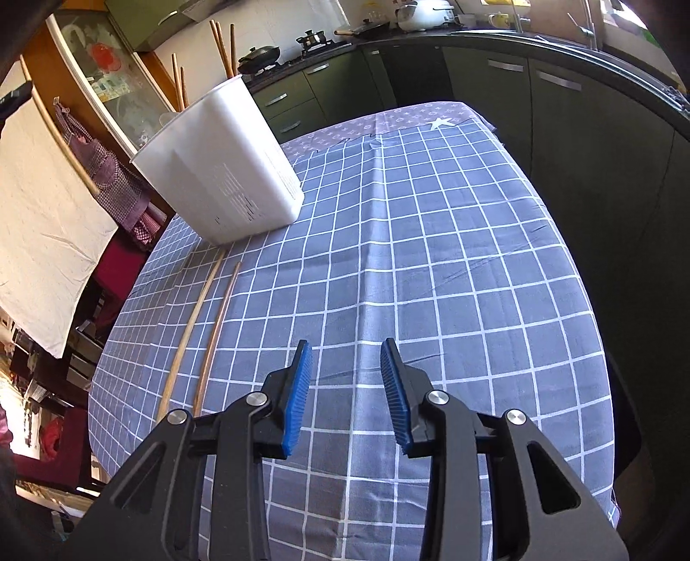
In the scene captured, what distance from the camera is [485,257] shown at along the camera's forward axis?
0.544ft

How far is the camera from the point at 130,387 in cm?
23.0

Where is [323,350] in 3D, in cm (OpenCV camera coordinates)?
(-1.3, 4.3, 17.3)

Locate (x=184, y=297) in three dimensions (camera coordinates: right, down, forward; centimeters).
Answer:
(-18.9, 1.6, 27.6)

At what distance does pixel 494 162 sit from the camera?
0.215m

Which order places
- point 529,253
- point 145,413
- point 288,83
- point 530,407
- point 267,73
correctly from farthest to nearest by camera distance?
point 267,73 → point 288,83 → point 145,413 → point 529,253 → point 530,407

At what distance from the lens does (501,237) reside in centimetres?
16.9

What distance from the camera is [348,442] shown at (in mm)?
132

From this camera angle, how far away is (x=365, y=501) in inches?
4.24

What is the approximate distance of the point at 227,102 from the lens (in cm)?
16.2

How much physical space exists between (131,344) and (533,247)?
1.521 ft

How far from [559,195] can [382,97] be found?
1377 mm

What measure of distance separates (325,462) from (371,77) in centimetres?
191.5

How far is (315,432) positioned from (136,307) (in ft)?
1.192

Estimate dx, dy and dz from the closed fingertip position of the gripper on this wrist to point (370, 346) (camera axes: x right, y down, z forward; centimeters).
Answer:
(1.6, 0.2, 3.3)

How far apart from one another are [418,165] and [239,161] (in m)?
0.180

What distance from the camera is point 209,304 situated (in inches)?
9.77

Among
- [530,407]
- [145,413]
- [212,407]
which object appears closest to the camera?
[530,407]

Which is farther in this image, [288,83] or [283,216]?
[288,83]

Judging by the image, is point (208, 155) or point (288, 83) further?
point (288, 83)

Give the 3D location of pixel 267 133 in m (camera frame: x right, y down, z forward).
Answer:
(-0.072, -0.143, 0.215)

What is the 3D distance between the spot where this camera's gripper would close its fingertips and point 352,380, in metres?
0.032

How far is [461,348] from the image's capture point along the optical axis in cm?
14.0

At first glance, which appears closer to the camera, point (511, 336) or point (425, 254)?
point (511, 336)

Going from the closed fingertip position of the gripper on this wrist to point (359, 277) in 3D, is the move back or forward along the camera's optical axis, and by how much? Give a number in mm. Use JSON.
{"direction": "forward", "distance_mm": 65}

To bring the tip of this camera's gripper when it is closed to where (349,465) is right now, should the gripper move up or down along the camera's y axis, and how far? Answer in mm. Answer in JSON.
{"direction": "down", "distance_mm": 64}

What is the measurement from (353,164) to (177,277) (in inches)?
10.80
